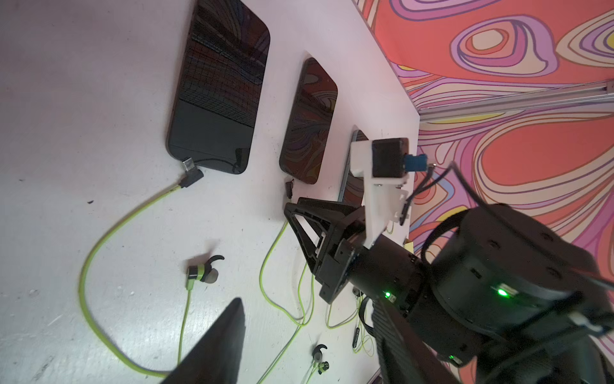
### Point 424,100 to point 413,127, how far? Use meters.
0.10 m

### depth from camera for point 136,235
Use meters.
0.16 m

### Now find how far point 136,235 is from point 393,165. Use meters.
0.21 m

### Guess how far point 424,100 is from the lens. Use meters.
0.69 m

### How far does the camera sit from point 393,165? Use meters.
0.19 m

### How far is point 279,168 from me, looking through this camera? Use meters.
0.26 m

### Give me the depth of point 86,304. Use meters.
0.14 m

